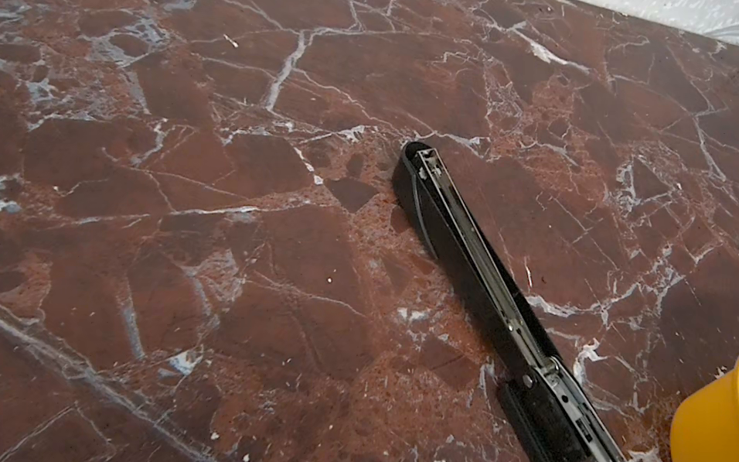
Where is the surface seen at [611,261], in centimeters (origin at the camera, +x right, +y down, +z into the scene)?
(17.2, 2.0, 35.3)

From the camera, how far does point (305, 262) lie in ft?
0.92

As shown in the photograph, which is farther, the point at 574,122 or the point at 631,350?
the point at 574,122

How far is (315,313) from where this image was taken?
267 mm

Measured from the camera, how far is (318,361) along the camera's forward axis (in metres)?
0.25

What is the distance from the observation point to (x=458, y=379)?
0.27m

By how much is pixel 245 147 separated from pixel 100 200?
78 millimetres

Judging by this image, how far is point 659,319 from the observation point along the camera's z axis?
1.110 ft

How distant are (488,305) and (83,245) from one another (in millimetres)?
196

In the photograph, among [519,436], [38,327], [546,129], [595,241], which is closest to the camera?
[38,327]

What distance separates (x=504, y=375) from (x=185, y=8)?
0.29m

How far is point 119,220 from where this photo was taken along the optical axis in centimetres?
26.2

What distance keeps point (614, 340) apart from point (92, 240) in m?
0.29

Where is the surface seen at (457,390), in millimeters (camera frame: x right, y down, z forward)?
(47, 77, 268)

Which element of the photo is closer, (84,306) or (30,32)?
(84,306)

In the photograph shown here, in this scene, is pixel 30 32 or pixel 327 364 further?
pixel 30 32

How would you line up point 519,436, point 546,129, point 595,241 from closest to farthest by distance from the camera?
point 519,436
point 595,241
point 546,129

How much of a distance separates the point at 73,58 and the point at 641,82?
486 mm

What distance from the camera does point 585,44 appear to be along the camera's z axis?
504 millimetres

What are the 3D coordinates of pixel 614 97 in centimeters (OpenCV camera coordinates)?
(23.4, -11.8, 47.0)

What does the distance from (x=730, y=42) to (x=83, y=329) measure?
835 millimetres

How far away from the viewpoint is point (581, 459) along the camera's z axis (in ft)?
0.79

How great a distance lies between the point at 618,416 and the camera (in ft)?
0.95
